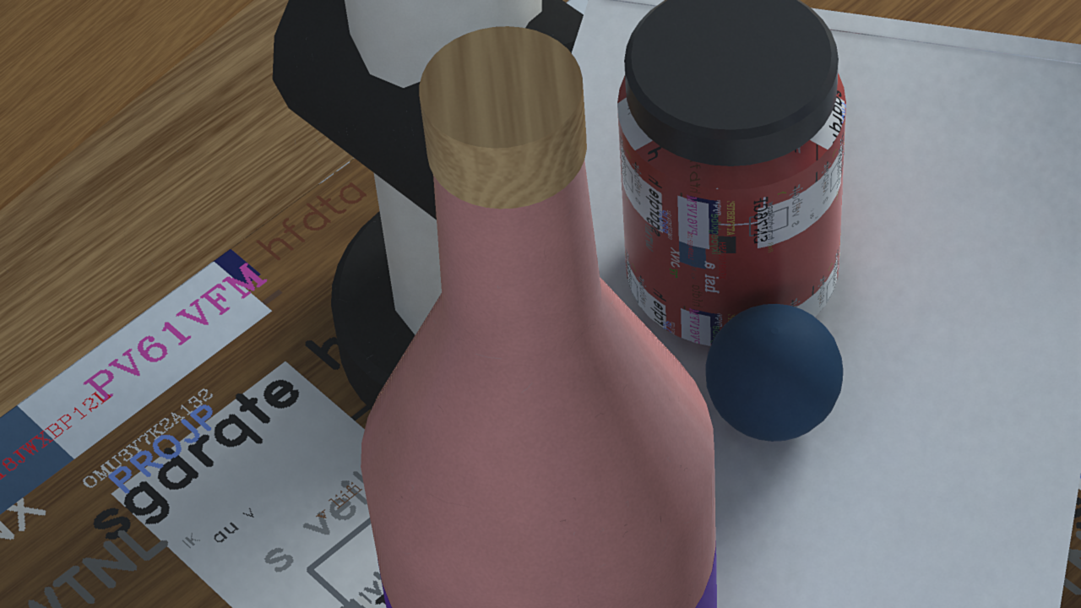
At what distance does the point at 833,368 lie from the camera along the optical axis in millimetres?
813

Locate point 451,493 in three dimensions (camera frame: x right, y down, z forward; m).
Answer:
(-0.018, 0.039, 0.580)

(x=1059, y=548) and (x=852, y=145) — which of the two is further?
(x=852, y=145)

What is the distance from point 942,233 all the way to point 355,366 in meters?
0.377

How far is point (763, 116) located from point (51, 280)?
152.7 cm

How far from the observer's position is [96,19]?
240.7 centimetres

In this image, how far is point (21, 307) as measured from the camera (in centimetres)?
222.6

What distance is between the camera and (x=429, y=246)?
1134 millimetres

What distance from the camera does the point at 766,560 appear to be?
0.809 m

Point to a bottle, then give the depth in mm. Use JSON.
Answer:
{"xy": [531, 375], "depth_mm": 561}

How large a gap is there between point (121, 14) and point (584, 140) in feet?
6.323

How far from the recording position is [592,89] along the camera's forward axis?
0.924 meters

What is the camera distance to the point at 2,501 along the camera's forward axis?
1195 millimetres

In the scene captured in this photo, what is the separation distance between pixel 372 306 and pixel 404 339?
0.075 ft

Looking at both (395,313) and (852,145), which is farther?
(395,313)

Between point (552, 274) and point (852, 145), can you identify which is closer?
point (552, 274)

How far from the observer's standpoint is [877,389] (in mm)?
844

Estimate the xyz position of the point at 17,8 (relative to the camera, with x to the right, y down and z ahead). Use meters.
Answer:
(-0.445, -0.252, 2.420)

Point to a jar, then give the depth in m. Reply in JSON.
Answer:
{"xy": [730, 161], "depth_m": 0.786}
